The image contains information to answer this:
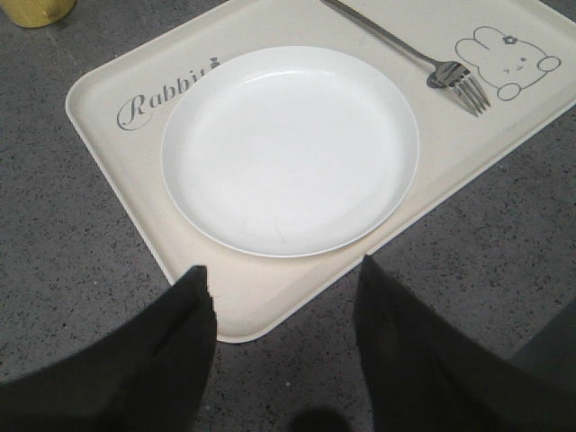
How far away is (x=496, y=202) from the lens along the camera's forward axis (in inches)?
11.77

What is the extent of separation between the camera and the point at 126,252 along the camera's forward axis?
0.991ft

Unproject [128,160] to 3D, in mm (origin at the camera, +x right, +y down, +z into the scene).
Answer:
(-123, -27, 339)

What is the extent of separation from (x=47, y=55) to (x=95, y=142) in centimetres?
12.7

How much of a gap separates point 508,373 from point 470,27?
372mm

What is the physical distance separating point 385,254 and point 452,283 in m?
0.043

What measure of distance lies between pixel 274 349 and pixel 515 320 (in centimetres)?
14.2

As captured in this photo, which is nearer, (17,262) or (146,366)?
(146,366)

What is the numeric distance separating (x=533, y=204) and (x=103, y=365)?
0.972ft

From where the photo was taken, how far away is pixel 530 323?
259 mm

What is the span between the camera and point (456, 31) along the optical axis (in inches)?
14.90

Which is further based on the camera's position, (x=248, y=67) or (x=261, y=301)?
(x=248, y=67)

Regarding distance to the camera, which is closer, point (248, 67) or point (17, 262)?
point (17, 262)

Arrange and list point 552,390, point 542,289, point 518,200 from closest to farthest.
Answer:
point 552,390
point 542,289
point 518,200

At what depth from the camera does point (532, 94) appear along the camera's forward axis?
1.115 feet

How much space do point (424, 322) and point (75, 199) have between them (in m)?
0.302

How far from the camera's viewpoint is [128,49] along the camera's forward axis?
403 millimetres

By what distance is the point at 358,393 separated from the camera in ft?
0.809

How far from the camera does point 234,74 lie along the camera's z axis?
14.11 inches

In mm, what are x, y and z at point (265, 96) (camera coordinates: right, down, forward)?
(-19, -81, 359)

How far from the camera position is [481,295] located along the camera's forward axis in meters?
0.269

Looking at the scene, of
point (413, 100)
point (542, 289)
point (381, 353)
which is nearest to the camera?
point (381, 353)

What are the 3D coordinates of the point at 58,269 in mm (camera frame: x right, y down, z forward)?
(-155, 49, 299)
